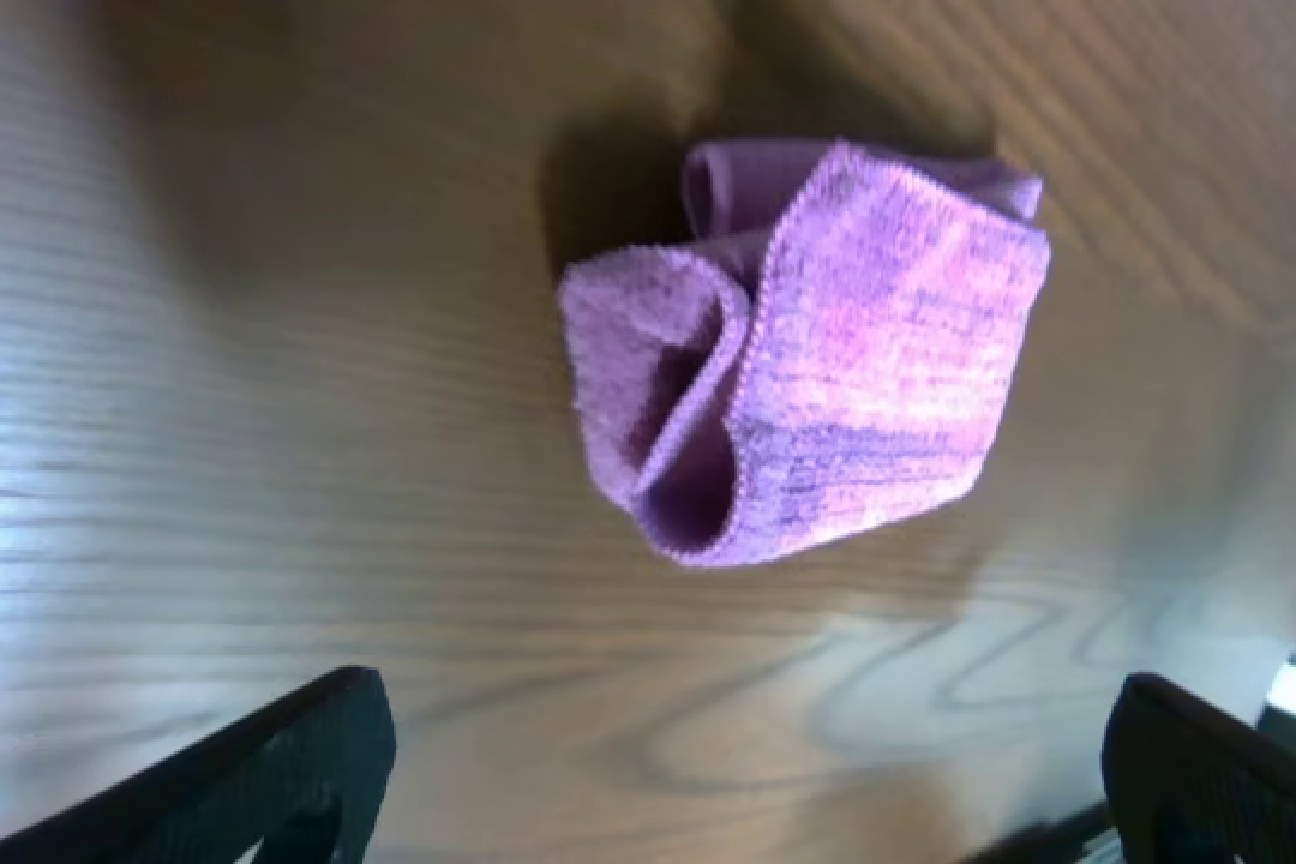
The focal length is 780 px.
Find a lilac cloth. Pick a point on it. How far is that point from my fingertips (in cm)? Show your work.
Where the fingertips would meet: at (732, 708), depth ~ 9.5 cm
Lilac cloth: at (795, 346), depth ~ 17.3 cm
Ahead = object depth - fingertip depth = 17.3 - 9.5 = 7.8 cm
Right of the fingertips ~ 1.3 cm
Down from the fingertips ~ -5.3 cm
Distance = sqrt(ahead**2 + right**2 + down**2) = sqrt(7.8**2 + 1.3**2 + (-5.3)**2) = 9.5 cm
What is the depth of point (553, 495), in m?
0.214
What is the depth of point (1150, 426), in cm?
42.9
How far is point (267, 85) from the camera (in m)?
0.143
